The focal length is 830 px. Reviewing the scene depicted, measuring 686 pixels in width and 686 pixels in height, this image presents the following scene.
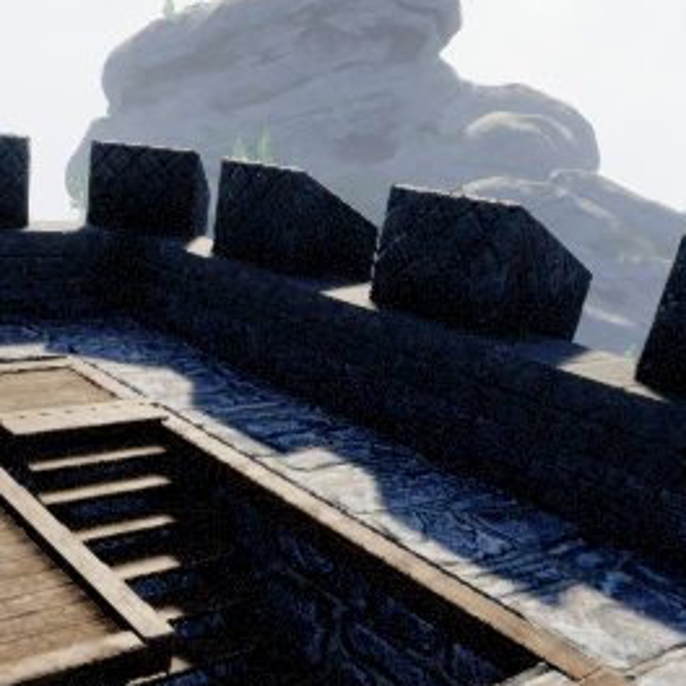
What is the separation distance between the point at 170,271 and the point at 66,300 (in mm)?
1375

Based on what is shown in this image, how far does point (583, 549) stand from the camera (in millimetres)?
5924

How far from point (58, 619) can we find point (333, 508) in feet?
8.16

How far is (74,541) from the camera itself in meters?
4.53

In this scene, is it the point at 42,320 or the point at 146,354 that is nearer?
the point at 146,354

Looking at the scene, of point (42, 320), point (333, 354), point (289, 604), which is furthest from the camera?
point (42, 320)

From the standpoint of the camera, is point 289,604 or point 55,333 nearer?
point 289,604

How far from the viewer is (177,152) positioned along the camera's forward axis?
1061cm

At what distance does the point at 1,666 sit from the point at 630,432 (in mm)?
4404

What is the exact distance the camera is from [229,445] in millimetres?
6795

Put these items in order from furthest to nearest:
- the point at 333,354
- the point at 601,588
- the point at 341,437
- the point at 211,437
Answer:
the point at 333,354 > the point at 341,437 > the point at 211,437 > the point at 601,588

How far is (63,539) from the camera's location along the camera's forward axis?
454 centimetres

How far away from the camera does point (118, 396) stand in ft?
24.4

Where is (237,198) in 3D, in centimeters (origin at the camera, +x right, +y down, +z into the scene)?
(-117, -150, 941)

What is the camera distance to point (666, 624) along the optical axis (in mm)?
5065

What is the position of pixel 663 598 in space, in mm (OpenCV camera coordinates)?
(1937, 1593, 5397)

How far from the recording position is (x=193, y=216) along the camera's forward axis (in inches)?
427

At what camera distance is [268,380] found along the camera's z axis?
343 inches

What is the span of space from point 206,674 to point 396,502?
104 inches

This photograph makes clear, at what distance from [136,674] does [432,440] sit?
3961mm

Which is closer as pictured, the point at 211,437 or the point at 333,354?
the point at 211,437

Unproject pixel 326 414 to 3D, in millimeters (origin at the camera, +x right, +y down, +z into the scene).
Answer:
(-172, 677, 7975)

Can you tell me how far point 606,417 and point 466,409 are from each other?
3.73 feet
